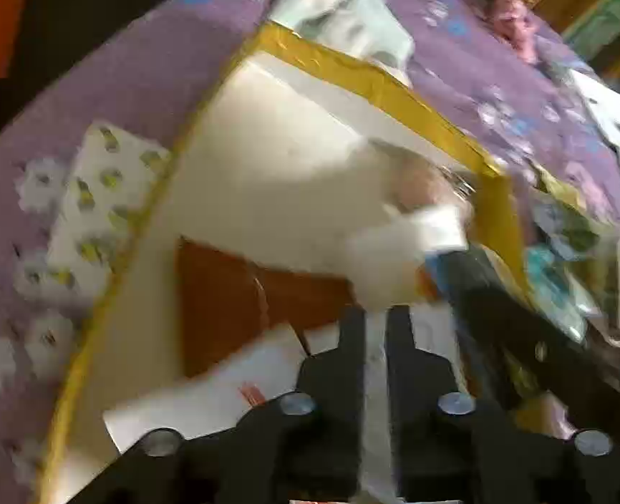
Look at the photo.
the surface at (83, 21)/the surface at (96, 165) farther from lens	surface at (83, 21)
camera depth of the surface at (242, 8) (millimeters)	256
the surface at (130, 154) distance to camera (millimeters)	169
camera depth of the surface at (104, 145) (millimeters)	164
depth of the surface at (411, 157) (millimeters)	255
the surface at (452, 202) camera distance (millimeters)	243
